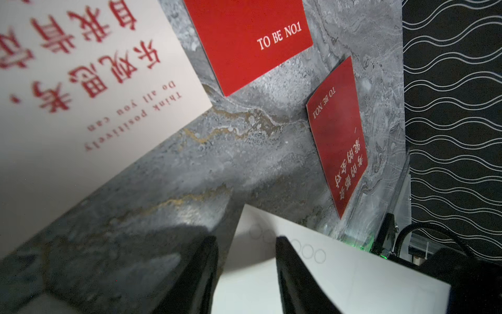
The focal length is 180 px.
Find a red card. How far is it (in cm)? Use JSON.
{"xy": [333, 105], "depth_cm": 16.6}
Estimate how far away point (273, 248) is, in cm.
9.7
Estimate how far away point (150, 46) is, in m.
0.069
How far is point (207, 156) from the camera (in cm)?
8.9
